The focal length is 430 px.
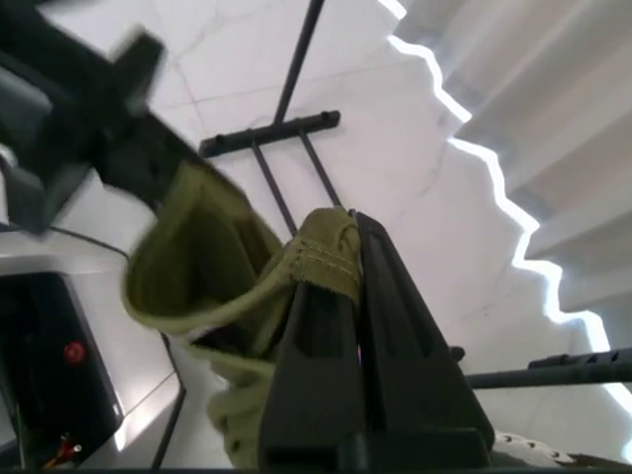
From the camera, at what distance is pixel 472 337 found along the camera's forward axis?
1.12m

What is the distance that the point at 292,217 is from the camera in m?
1.09

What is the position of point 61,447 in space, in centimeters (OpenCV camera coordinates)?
(-40.6, 33.5, 65.9)

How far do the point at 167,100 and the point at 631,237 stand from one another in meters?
1.22

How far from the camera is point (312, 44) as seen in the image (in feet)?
4.36

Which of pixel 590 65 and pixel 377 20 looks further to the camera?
pixel 377 20

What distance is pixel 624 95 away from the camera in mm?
952

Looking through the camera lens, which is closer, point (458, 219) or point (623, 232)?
point (623, 232)

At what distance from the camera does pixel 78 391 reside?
0.63m

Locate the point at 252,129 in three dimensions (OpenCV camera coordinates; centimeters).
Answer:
(-17.0, -28.2, 111.3)

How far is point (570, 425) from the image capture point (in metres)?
1.12

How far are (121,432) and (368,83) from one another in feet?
3.77

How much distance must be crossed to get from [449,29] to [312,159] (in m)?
0.64

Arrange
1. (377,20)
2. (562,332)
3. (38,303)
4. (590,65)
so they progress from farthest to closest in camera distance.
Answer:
(377,20)
(562,332)
(590,65)
(38,303)

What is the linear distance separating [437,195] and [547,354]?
0.54 m

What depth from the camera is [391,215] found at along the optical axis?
1185mm

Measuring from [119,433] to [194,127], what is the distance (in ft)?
2.50

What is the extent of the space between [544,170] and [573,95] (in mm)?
204

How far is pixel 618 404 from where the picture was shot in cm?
120.5

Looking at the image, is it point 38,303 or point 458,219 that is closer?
point 38,303

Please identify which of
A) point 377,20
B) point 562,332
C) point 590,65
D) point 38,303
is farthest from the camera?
point 377,20

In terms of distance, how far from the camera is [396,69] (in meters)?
1.40

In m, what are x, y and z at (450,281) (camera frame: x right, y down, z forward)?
(0.368, 0.121, 1.167)
